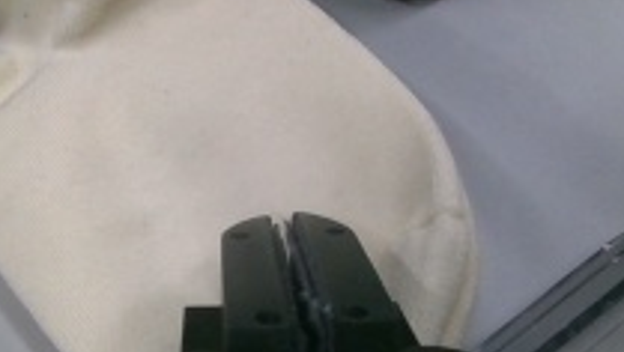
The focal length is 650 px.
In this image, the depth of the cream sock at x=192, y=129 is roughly 12.0 cm.
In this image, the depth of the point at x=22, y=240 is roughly 11.0 cm.
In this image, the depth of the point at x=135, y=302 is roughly 9.7 cm.
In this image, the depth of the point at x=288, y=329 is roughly 7.1 cm.
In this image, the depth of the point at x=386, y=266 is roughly 10.2 cm.
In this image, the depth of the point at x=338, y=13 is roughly 16.5 cm.
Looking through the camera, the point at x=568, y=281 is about 12.0 cm away.
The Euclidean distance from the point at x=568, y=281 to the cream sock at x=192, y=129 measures 7.2 cm.
